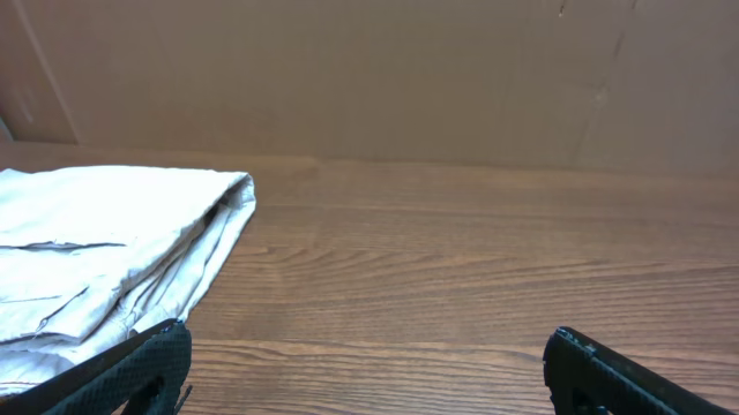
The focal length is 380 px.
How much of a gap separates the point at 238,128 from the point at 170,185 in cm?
19.6

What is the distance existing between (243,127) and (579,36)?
1.664ft

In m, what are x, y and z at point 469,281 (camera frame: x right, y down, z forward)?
(0.097, 0.073, 0.374)

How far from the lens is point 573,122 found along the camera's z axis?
58.7 cm

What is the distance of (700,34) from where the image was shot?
521mm

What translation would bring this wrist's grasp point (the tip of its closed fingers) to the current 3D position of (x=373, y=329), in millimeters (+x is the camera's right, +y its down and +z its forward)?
(2, 67, 219)

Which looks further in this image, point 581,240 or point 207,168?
point 207,168

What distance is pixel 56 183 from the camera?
42.5cm

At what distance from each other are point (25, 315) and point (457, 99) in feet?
1.756

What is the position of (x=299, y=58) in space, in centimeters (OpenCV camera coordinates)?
(-10.2, -21.3, 52.8)

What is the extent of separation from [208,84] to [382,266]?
38.4cm

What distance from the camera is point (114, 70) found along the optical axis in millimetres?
533

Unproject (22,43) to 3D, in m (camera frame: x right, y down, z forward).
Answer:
(-0.479, -0.228, 0.510)

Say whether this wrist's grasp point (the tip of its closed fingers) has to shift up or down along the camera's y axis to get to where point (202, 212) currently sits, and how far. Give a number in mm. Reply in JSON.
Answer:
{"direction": "up", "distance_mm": 30}

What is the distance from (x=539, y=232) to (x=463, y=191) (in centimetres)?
12.2

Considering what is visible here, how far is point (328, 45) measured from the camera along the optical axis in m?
0.519

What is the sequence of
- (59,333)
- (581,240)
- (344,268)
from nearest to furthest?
1. (59,333)
2. (344,268)
3. (581,240)

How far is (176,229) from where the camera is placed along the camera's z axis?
13.61 inches

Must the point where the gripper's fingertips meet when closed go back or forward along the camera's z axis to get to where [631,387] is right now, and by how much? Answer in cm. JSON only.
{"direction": "back", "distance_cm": 2.9}

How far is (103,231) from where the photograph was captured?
0.354 meters

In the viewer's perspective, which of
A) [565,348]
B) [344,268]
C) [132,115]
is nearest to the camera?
[565,348]

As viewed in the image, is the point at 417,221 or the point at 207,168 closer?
the point at 417,221

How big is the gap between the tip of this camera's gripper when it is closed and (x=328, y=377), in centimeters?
20.0

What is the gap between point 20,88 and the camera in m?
0.544

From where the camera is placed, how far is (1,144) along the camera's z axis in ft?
1.903

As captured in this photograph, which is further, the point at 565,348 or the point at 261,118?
the point at 261,118

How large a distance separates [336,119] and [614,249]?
41.3cm
